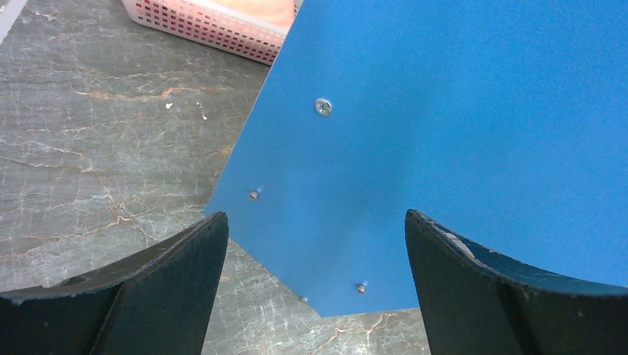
1. How far away from the viewer does the spot at [129, 330] sit? I need it in centimetres. Just the number.
7.1
2. Depth estimate for the spot at [470, 179], please. I need it in centimetres. Just the number.
15.4
3. I want to know how far the spot at [506, 133] is from the camera. I need it in centimetres. Just the number.
13.0
4. What is the distance between the camera and the spot at [284, 214]? I need it in centimetres. Just the number.
27.7
5. Report the depth value at the spot at [459, 110]. I need it in centimetres. Just the number.
13.5
6. the depth at the spot at [177, 283]? I need it in centimetres. Just the number.
9.5
7. Find the depth of the spot at [273, 150]. I need it in centimetres. Just the number.
22.5
